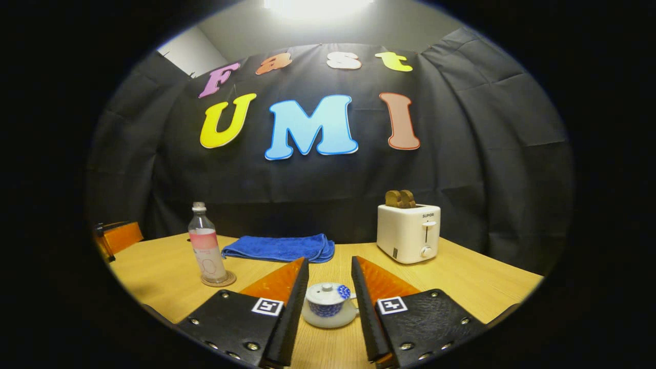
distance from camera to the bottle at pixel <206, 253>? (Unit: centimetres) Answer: About 23.1 centimetres.
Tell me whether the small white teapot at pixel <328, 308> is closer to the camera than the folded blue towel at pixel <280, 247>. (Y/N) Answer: Y.
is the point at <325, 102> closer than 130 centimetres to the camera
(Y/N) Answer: Y.
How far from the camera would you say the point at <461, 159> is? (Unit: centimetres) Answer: About 55.4 centimetres.
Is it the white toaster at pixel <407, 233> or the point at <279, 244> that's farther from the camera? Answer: The point at <279, 244>.
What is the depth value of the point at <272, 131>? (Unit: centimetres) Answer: About 57.4 centimetres.
